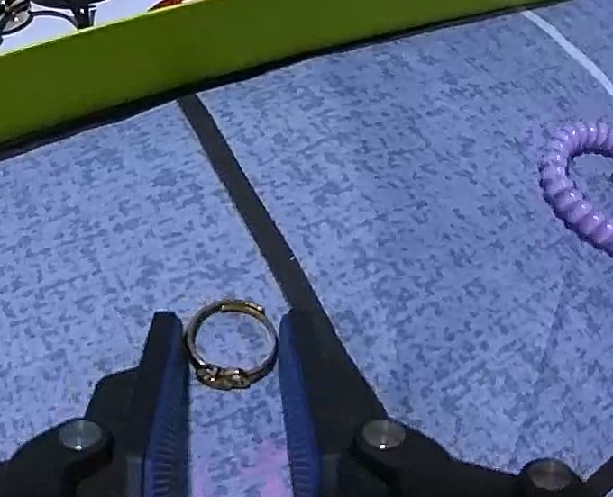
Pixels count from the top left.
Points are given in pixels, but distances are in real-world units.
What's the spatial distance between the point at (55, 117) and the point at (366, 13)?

approx. 11.0 cm

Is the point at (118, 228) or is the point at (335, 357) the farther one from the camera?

the point at (118, 228)

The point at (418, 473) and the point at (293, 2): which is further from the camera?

the point at (293, 2)

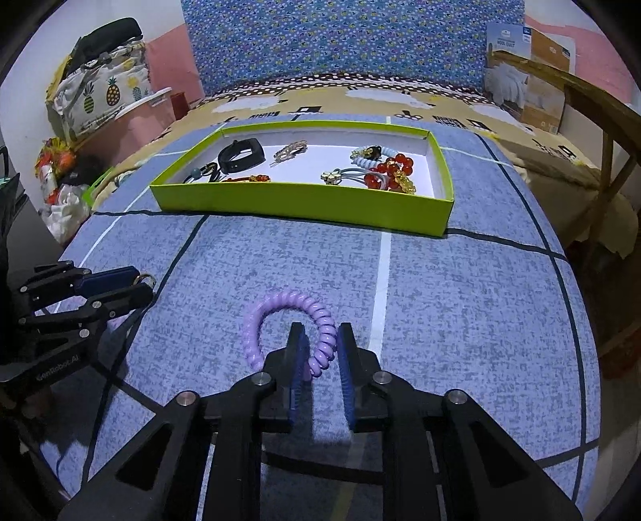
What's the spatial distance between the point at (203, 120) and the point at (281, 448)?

approx. 99.1 cm

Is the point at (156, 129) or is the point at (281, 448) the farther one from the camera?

the point at (156, 129)

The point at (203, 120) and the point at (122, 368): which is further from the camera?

the point at (203, 120)

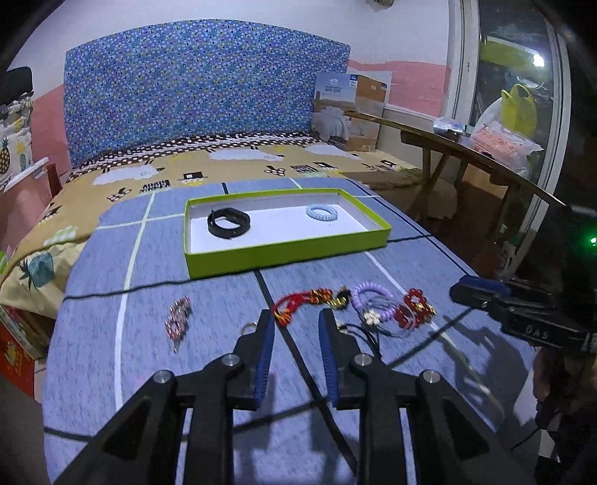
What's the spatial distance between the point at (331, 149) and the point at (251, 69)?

approx. 74.8 cm

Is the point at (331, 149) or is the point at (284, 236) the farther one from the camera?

the point at (331, 149)

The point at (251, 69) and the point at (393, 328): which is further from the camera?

the point at (251, 69)

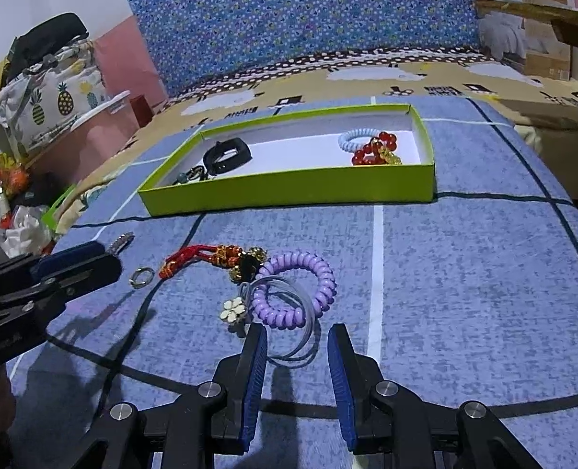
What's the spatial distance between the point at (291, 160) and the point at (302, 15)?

approx. 126.1 cm

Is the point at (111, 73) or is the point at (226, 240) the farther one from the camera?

the point at (111, 73)

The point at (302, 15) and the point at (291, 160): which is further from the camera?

the point at (302, 15)

